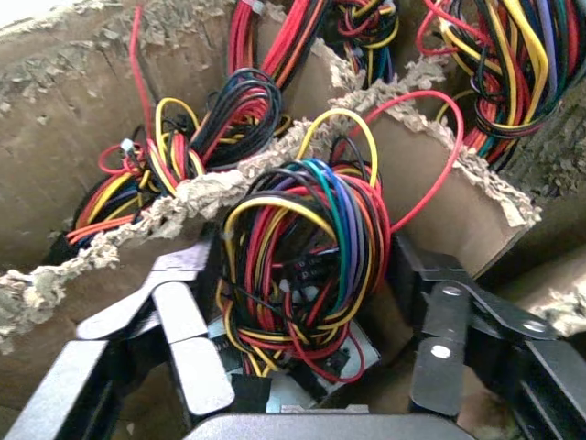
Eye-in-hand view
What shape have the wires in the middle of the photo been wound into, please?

A rounded loop

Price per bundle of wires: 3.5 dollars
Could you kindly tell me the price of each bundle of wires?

Each bundle of wires costs 3.5 dollars.

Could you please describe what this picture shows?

A black and grey gripper reaches into a worn cardboard box with torn edges that holds bundles of colourful wires.

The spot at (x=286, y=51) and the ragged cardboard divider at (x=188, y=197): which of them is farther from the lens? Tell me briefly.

It's the spot at (x=286, y=51).

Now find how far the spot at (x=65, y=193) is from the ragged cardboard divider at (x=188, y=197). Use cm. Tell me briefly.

Looks like 11.3 cm.

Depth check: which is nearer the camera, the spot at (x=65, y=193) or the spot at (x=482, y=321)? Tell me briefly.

The spot at (x=482, y=321), it seems.

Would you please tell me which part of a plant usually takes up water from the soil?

The roots usually take up water from the soil.

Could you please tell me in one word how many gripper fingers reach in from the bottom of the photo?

Two

